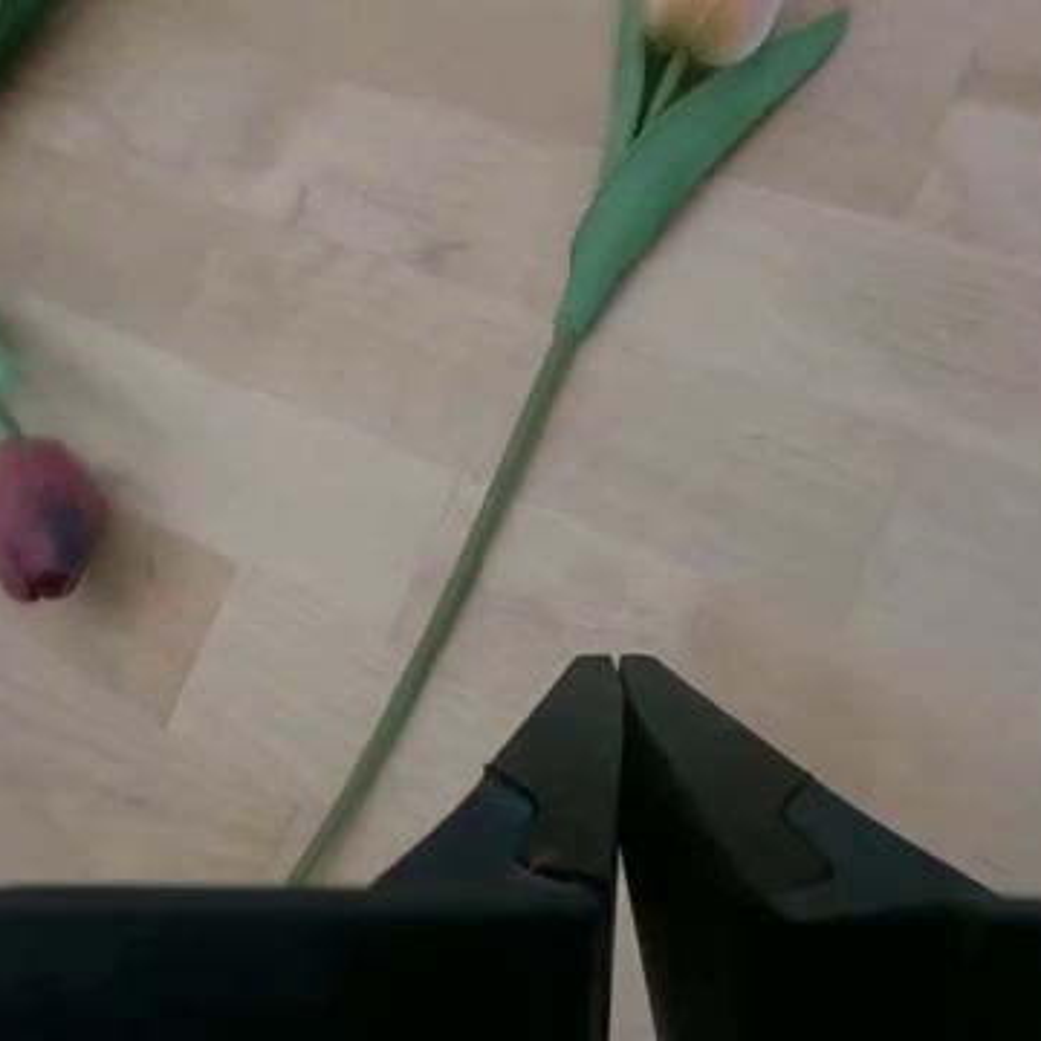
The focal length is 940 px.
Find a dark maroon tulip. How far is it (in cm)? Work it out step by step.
Position in the image: (39, 504)
Edge pixels: (3, 444), (74, 586)
Span in pixels = √((74 - 3)² + (586 - 444)²) = 159 px
Physical span ≈ 4.4 cm
Depth = focal length × physical span / span in pixels = 940 × 4.4 / 159 = 26.0 cm
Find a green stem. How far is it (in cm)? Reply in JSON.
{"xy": [533, 420], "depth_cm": 23.7}
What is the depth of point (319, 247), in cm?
26.8
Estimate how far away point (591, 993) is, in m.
0.037
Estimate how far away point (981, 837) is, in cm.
19.0
